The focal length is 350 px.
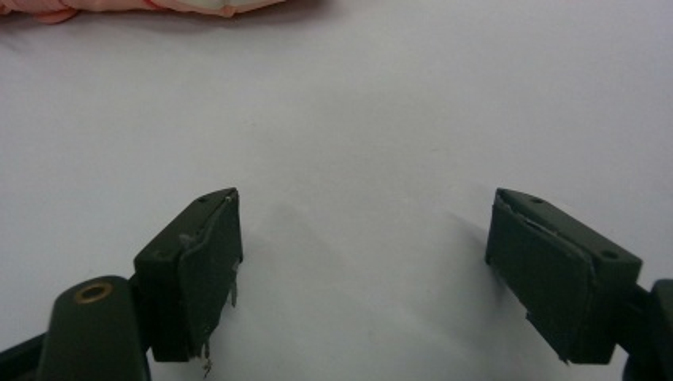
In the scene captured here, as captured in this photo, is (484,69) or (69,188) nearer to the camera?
(69,188)

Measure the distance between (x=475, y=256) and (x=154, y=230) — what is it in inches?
4.10

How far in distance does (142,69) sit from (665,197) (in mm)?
206

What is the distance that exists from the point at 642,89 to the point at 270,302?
6.66 inches

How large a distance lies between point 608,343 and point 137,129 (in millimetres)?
152

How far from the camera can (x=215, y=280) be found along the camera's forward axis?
75mm

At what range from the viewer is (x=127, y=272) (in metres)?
0.104

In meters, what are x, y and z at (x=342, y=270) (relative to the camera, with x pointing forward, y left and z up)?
(0.107, -0.002, -0.025)

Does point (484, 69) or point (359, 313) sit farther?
point (484, 69)

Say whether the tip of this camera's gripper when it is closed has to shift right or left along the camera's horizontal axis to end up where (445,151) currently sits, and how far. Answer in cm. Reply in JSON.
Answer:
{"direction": "right", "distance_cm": 3.2}

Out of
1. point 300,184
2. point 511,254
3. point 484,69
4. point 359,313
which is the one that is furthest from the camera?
point 484,69

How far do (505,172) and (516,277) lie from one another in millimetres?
56

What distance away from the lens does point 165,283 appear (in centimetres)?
6.1

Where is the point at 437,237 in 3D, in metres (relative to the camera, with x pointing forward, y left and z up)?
(0.112, -0.033, -0.015)

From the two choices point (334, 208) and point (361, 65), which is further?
point (361, 65)

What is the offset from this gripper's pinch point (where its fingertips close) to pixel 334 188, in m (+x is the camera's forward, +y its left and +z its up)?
(0.008, 0.009, 0.007)

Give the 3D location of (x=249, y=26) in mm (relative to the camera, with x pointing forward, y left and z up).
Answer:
(161, 40, 77)

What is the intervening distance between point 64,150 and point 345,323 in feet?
0.394

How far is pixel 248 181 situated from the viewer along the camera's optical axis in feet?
0.400

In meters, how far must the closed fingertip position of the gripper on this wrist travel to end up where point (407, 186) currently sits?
0.020

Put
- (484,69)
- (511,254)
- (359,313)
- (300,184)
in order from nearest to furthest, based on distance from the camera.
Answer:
(511,254) < (359,313) < (300,184) < (484,69)

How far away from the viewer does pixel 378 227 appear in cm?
11.4

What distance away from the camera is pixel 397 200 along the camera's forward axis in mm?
118

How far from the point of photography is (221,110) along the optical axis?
0.450 ft

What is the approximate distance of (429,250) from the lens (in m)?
0.110

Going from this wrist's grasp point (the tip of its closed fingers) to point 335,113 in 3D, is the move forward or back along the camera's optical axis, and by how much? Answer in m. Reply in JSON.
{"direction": "forward", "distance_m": 0.024}

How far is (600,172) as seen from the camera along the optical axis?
0.403ft
